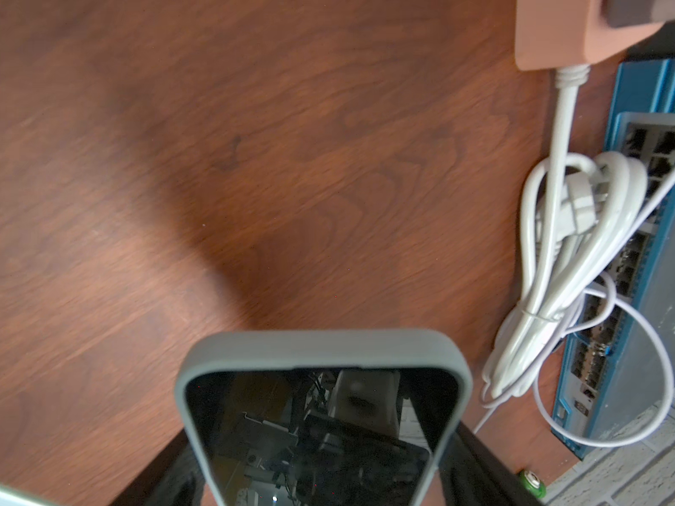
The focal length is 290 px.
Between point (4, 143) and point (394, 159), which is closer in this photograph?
point (4, 143)

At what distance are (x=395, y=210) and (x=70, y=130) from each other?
0.434ft

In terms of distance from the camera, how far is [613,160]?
165 millimetres

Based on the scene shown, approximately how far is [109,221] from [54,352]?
6.1 cm

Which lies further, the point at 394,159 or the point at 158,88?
the point at 394,159

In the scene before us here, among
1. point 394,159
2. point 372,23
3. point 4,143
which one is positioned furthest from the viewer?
point 394,159

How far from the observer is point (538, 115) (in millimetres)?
163

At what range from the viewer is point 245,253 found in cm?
12.9

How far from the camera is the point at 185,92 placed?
96 millimetres

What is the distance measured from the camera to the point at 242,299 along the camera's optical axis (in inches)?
5.45

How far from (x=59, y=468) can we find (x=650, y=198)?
35.9 centimetres

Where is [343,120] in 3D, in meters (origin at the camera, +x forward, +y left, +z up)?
(0.121, -0.002, 0.052)

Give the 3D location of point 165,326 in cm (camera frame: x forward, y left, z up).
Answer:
(12.8, 8.0, -3.2)

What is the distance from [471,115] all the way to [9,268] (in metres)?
0.20

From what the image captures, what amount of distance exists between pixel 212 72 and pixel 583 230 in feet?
0.67

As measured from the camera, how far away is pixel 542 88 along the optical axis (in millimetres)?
156

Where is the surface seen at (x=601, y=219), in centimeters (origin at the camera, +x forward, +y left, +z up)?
(16.4, -14.4, 1.7)

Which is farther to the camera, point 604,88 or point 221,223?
point 604,88

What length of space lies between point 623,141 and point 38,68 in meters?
0.28

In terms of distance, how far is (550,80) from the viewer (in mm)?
155

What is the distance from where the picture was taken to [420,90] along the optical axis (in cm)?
12.9

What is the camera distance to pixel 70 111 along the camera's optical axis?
0.284 ft

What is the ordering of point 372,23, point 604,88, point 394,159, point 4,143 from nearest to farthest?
point 4,143 → point 372,23 → point 394,159 → point 604,88
